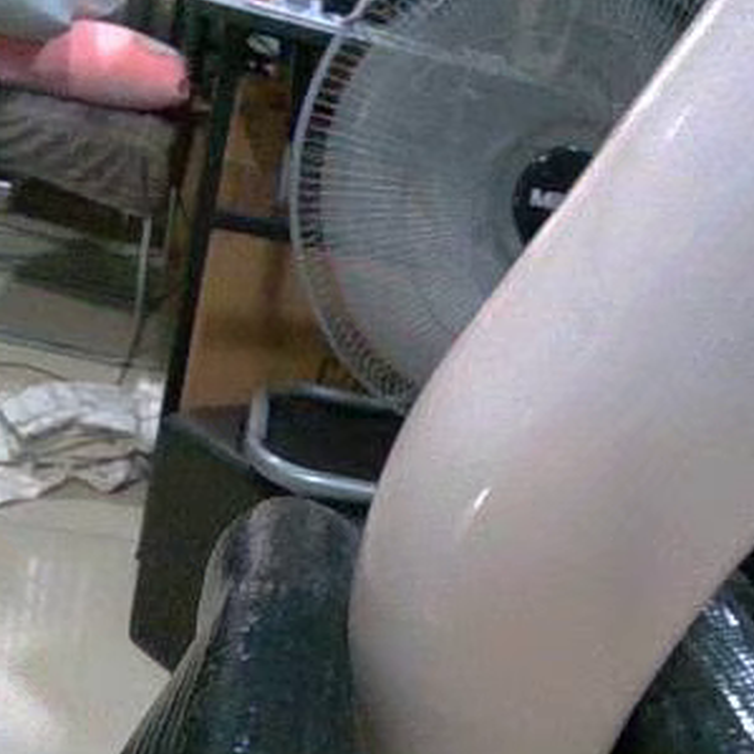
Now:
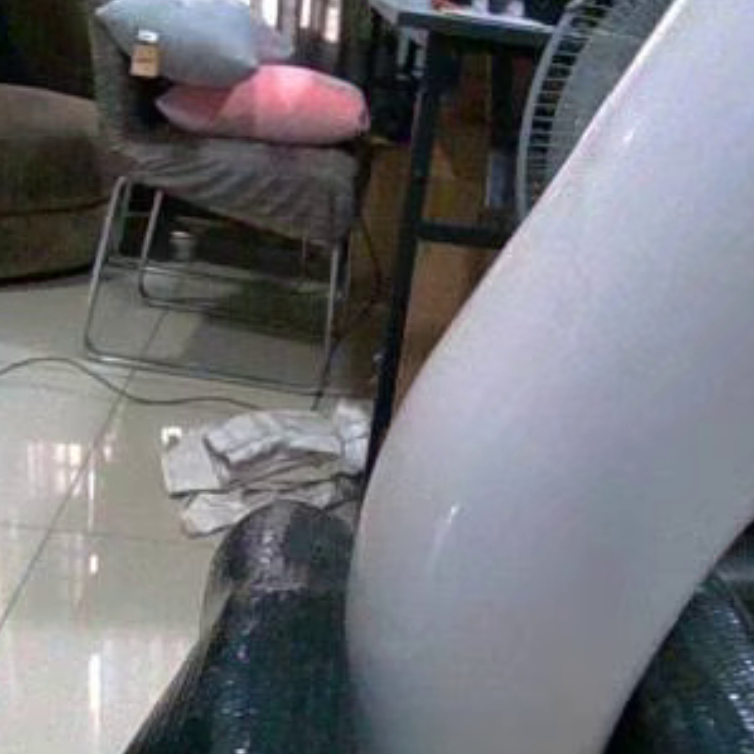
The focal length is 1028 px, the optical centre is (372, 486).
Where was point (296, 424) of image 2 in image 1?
[92, 399]
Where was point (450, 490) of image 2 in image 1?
moved
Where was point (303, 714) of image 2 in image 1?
on the gripper
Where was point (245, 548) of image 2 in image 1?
on the gripper
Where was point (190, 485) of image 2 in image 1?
out of view
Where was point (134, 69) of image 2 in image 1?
out of view
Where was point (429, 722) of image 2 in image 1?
moved
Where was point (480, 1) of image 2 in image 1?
out of view
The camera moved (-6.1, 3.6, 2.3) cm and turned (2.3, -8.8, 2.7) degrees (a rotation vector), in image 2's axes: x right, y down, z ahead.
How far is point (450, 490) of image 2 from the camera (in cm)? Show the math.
Match in image 1: it moved, so can't triangulate
Depth ≈ 6.4 cm
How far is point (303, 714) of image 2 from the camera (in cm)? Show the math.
Match in image 1: it moves with the camera, so can't triangulate
Depth ≈ 6.4 cm
